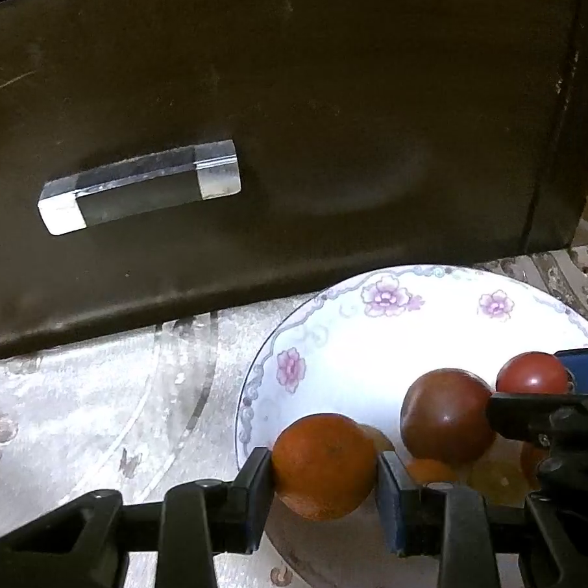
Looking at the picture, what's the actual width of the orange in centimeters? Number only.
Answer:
3.4
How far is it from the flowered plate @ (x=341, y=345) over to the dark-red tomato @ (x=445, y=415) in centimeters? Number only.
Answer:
7.6
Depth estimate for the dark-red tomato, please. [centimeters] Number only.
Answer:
17.6
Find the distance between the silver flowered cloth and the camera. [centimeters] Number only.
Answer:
22.1
